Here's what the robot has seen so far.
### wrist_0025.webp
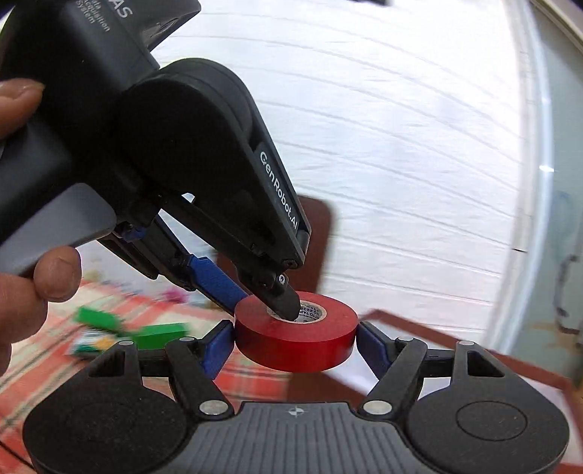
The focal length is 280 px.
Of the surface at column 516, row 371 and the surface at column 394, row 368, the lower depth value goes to the surface at column 394, row 368.
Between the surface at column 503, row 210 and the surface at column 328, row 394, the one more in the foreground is the surface at column 328, row 394.
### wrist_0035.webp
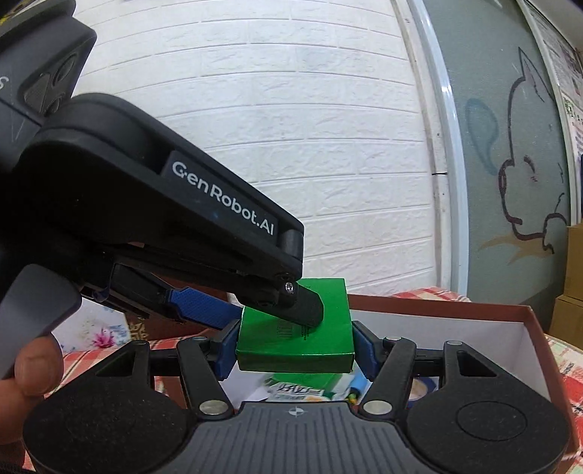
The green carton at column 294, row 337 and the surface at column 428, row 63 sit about 0.70 metres from each other.
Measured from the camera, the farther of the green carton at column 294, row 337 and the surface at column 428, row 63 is the surface at column 428, row 63.
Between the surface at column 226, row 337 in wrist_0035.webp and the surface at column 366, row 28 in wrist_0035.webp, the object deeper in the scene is the surface at column 366, row 28 in wrist_0035.webp.
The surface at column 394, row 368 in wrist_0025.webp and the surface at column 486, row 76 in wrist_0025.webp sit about 0.78 metres from each other.
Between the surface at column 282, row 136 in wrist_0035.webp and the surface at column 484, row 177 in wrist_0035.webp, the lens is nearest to the surface at column 282, row 136 in wrist_0035.webp.
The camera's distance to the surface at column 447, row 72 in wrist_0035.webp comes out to 0.54 metres.
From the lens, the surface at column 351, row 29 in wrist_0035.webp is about 0.50 metres away.
